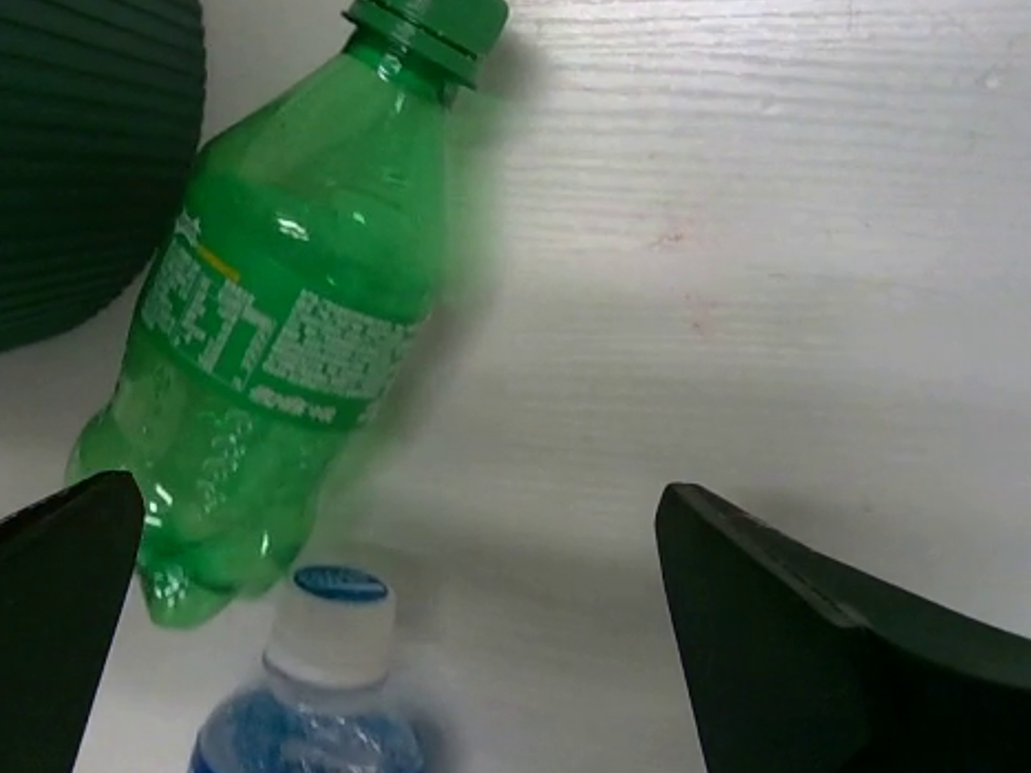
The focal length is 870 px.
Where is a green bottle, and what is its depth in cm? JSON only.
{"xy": [292, 286], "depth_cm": 17.2}
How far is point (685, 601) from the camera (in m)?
0.137
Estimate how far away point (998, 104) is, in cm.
17.8
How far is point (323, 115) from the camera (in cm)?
17.6
